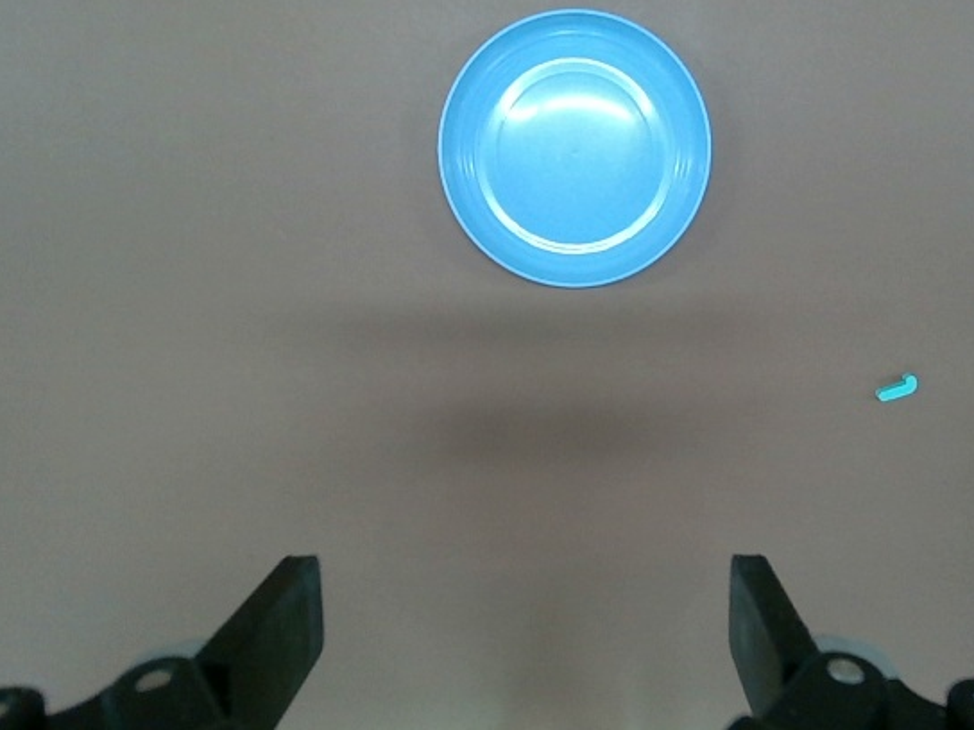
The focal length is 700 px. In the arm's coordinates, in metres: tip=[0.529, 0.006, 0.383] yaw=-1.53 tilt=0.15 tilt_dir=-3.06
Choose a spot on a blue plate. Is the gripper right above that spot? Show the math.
Blue plate: pixel (575, 120)
Going straight down, the gripper lands at: (554, 278)
Offset right in the image ≈ 0.019 m
Offset up in the image ≈ 0.114 m
Image right, in the arm's axes = (cos(yaw), sin(yaw)) = (cos(-1.53), sin(-1.53)) = (0.041, -0.999)
Image up, in the arm's axes = (-sin(yaw), cos(yaw)) = (0.999, 0.041)
Move = offset right × image right + offset up × image up = 0.019 × (0.041, -0.999) + 0.114 × (0.999, 0.041) = (0.115, -0.014) m
New position = tip + move = (0.529, 0.006) + (0.115, -0.014) = (0.644, -0.008) m
Distance to move = √(0.115² + (-0.014)²) = 0.116 m
Lined up (within 0.02 m)? 0.116 ≥ 0.02, so no
